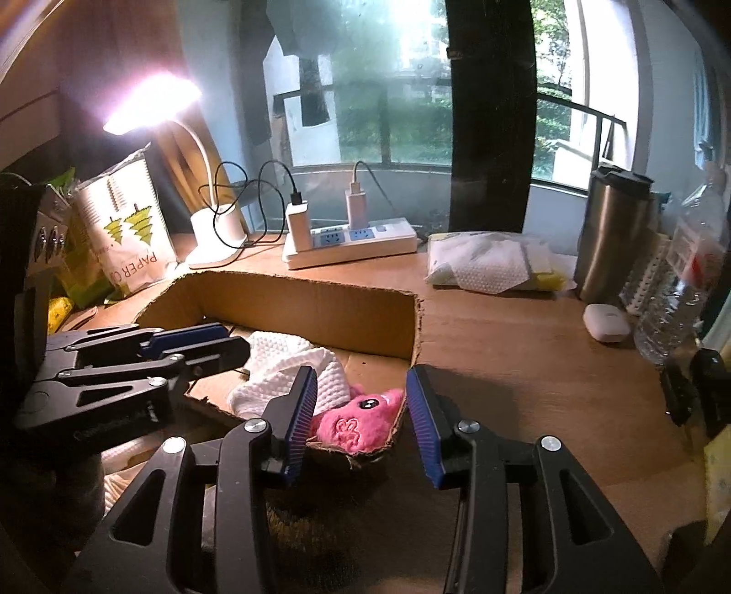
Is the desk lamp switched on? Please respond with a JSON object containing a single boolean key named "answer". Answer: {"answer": true}
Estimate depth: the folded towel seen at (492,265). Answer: 0.299 metres.
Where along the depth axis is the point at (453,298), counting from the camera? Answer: 0.309 metres.
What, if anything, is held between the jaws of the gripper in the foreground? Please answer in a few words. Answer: Nothing; the jaws are open.
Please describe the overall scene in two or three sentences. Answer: A wooden desk stands before a window with greenery visible outside, and an open cardboard box on it contains a white textured cloth and a pink plush toy. A lit white lamp, a power strip with plugged-in chargers, and several packages sit around the box, while a metal tumbler and a clear plastic bottle stand on the right. Black robotic gripper jaws occupy the foreground, and another black mechanical arm extends over the box from the left.
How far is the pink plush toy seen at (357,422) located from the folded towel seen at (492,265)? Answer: 0.241 metres.
